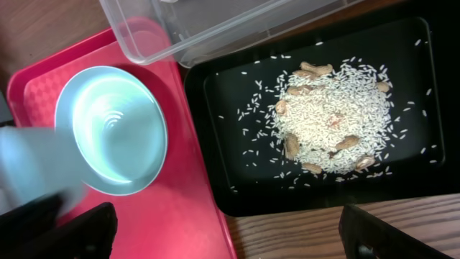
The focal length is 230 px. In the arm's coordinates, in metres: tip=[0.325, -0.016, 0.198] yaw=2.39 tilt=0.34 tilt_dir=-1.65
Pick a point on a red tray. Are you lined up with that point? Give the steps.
Red tray: at (171, 219)
Spot straight below the gripper: (263, 131)
Gap right in the image ≈ -0.134 m
Gap up in the image ≈ -0.143 m
Image right, in the arm's axes = (cos(yaw), sin(yaw)) = (cos(2.39), sin(2.39)) = (-0.731, 0.683)
Image up, in the arm's axes = (-sin(yaw), cos(yaw)) = (-0.683, -0.731)
Move = gap right × image right + gap up × image up = -0.134 × (-0.731, 0.683) + (-0.143) × (-0.683, -0.731) = (0.196, 0.013) m
Target = tip + move = (0.325, -0.016) + (0.196, 0.013) = (0.521, -0.003) m
Distance to move = √(0.196² + 0.013²) = 0.196 m
Lined up (within 0.02 m)? 0.196 ≥ 0.02, so no
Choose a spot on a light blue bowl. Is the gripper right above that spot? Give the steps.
Light blue bowl: at (109, 114)
Spot straight below the gripper: (263, 131)
Gap right in the image ≈ -0.223 m
Gap up in the image ≈ 0.015 m
Image right, in the arm's axes = (cos(yaw), sin(yaw)) = (cos(2.39), sin(2.39)) = (-0.731, 0.683)
Image up, in the arm's axes = (-sin(yaw), cos(yaw)) = (-0.683, -0.731)
Move = gap right × image right + gap up × image up = -0.223 × (-0.731, 0.683) + 0.015 × (-0.683, -0.731) = (0.153, -0.163) m
Target = tip + move = (0.325, -0.016) + (0.153, -0.163) = (0.478, -0.179) m
Distance to move = √(0.153² + (-0.163)²) = 0.224 m
Lined up (within 0.02 m)? 0.224 ≥ 0.02, so no
